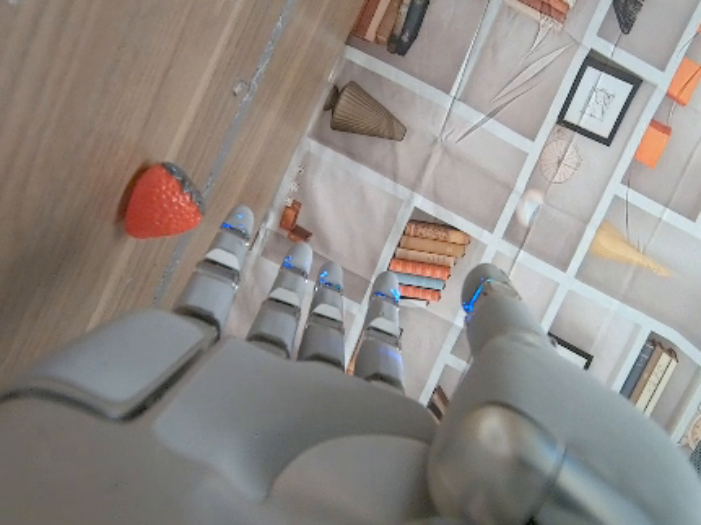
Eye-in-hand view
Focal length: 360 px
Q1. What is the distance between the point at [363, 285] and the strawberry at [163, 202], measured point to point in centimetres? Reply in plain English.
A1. The straight-line distance between the point at [363, 285] and the strawberry at [163, 202] is 41.9 centimeters.

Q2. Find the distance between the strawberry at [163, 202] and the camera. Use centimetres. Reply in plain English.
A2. The strawberry at [163, 202] is at a depth of 21.5 centimeters.

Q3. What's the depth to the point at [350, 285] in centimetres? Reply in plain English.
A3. The distance between the lens and the point at [350, 285] is 60.4 centimeters.

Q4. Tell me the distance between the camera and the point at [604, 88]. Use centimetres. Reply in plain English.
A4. Looking through the camera, the point at [604, 88] is about 59.8 centimeters away.

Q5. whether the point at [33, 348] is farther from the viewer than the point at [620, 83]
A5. no

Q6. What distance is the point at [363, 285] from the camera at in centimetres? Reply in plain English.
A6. Along the camera's viewing axis, the point at [363, 285] is 60.5 centimeters out.

